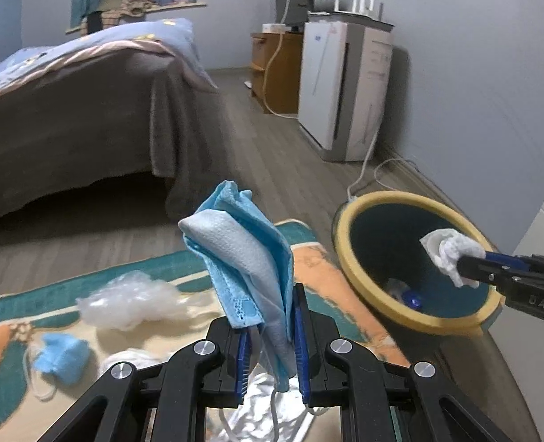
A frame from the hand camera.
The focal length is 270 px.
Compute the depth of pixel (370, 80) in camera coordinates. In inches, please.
34.8in

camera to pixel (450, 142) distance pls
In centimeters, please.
73.2cm

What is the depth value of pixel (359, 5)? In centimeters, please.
93.0cm

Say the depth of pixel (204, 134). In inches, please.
31.0in

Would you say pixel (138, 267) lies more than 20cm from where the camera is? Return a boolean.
True

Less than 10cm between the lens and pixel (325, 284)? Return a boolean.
False

